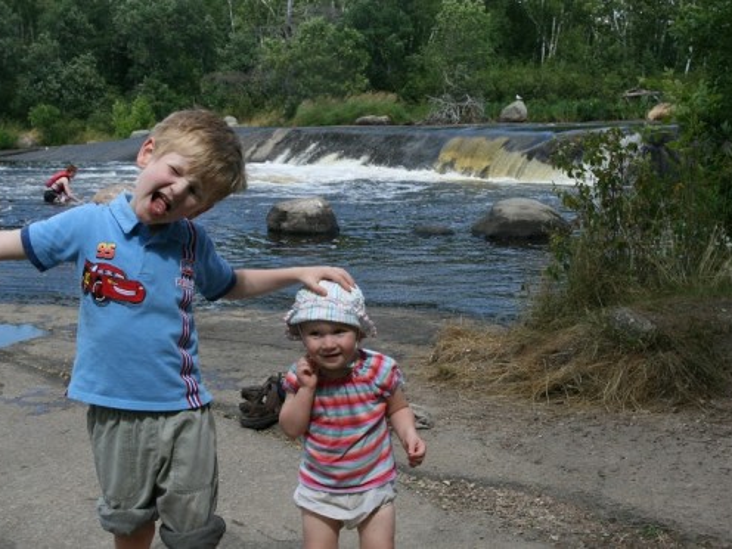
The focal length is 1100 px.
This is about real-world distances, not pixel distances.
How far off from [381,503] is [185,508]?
0.58 meters

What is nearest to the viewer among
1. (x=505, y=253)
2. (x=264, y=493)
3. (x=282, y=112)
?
(x=264, y=493)

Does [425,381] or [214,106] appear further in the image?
[214,106]

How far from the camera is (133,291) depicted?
2.98 meters

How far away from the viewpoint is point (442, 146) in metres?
29.0

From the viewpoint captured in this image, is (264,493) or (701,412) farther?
(701,412)

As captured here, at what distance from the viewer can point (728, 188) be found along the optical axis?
7516mm

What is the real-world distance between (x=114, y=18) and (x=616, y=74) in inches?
1011

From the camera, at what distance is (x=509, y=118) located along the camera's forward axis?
40.2 meters

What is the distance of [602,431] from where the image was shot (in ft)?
17.5

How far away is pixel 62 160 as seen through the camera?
39.6 m

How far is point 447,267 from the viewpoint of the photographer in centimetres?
1308

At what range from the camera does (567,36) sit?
58.8 metres

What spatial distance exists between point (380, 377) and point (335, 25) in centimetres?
5256

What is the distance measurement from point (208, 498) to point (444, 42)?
4518 cm

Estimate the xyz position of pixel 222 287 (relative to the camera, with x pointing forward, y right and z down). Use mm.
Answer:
(3304, -434, 38)

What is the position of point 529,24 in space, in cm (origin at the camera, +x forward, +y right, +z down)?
(6439, 952, -1461)

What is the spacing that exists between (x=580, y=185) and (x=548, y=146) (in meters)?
19.0

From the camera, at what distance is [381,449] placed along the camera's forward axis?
126 inches

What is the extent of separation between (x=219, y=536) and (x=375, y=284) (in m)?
8.92

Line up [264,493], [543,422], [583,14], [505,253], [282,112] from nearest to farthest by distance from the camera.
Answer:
[264,493], [543,422], [505,253], [282,112], [583,14]

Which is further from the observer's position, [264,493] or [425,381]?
[425,381]

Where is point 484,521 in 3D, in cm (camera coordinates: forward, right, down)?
(417, 45, 94)
